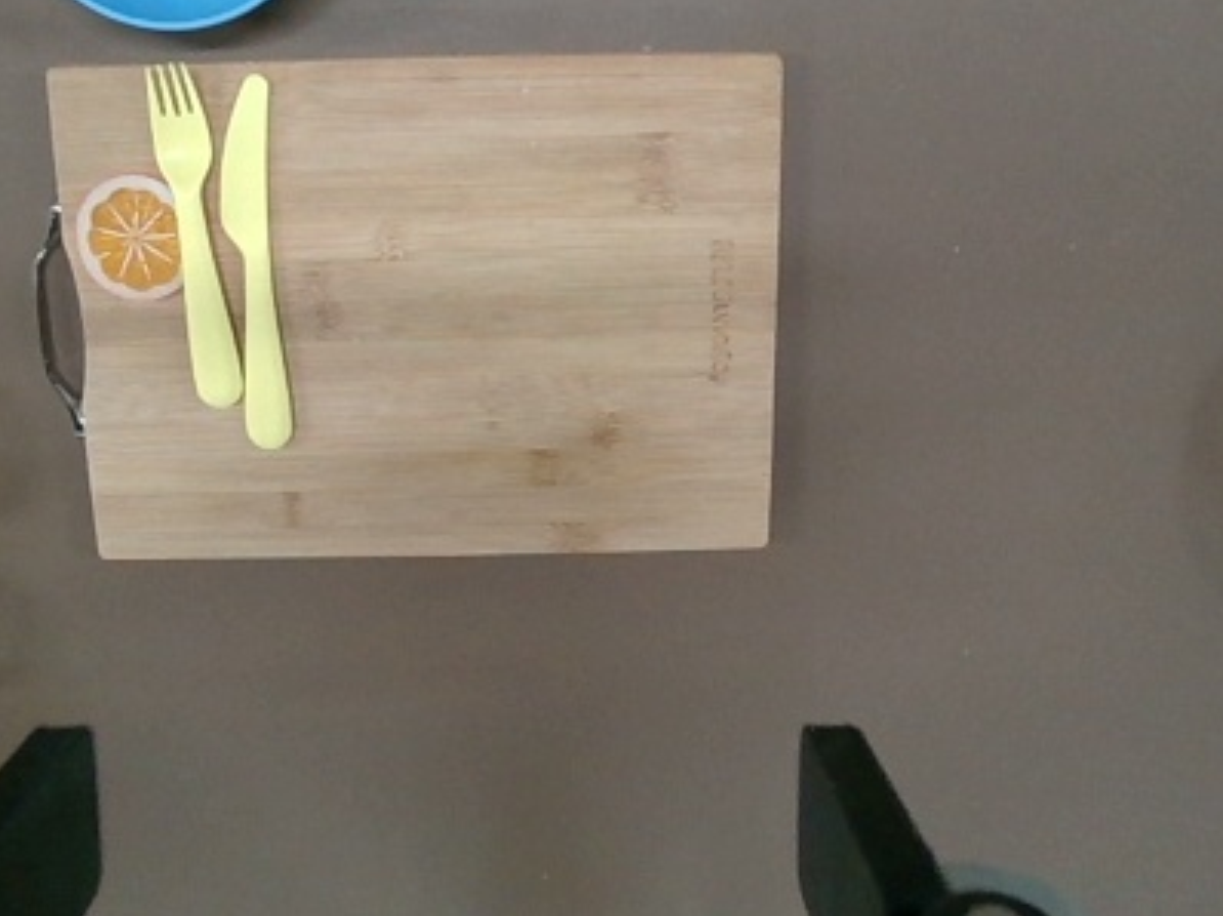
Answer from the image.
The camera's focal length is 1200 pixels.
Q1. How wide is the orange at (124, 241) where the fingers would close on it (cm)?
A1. 4.7

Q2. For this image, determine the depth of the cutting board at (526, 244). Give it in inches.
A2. 21.5

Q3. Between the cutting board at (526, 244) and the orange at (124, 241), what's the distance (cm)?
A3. 18.3

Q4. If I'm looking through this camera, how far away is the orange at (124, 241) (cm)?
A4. 54.1

